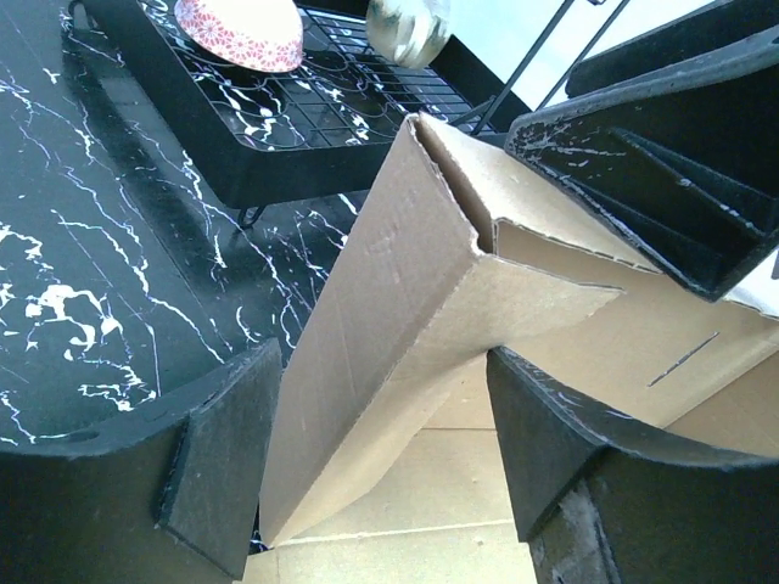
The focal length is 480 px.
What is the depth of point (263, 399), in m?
0.118
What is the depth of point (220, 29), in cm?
39.3
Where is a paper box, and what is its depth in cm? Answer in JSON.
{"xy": [466, 258], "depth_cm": 10.6}
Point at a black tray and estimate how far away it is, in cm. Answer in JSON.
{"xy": [307, 133], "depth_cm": 44.0}
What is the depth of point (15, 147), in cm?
28.6
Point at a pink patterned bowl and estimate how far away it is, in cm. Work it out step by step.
Location: (256, 35)
Edge pixels: (190, 36), (302, 36)
Span in pixels = 302 − 190 = 112 px
True span ≈ 9.7 cm
Distance from the camera = focal length × true span / span in pixels = 480 × 9.7 / 112 = 41.6 cm
